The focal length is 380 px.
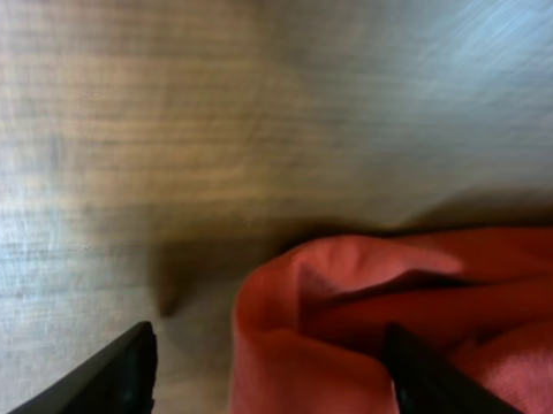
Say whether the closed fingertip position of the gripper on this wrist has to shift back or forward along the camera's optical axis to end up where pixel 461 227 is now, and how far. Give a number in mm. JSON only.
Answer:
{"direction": "forward", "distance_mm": 18}

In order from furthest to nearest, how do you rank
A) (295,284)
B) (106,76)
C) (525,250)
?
(525,250), (295,284), (106,76)

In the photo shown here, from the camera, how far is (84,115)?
0.07m

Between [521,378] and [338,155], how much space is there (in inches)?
2.79

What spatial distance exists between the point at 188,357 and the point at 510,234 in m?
0.10

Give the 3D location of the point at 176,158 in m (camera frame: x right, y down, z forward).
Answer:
(-0.021, -0.010, 0.080)

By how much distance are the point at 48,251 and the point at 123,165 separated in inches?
1.10

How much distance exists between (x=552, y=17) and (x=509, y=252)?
0.06 m

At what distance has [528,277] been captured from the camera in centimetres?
10.8

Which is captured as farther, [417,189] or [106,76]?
[417,189]

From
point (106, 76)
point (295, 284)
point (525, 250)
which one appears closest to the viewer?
point (106, 76)

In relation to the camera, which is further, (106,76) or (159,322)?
(159,322)

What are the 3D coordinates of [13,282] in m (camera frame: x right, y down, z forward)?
(-0.062, 0.018, 0.086)

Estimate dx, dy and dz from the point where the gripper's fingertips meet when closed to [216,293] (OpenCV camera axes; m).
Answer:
(-0.014, -0.010, 0.008)

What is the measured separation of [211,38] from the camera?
69 millimetres

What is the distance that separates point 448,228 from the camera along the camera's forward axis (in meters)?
0.11

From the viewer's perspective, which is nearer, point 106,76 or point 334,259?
point 106,76

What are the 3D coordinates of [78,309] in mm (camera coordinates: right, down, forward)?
(-51, 26, 95)

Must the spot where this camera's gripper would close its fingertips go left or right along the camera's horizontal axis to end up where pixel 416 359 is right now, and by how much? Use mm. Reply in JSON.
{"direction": "right", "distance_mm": 30}

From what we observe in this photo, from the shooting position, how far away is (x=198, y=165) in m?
0.08

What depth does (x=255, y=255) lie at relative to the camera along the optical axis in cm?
9.9

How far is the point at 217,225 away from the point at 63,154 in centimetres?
3.6

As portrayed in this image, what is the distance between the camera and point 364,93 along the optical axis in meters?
0.08

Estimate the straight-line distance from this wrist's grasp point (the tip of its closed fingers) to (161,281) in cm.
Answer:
3.1

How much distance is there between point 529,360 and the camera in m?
0.09

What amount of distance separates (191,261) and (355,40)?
0.209 feet

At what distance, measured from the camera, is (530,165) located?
107mm
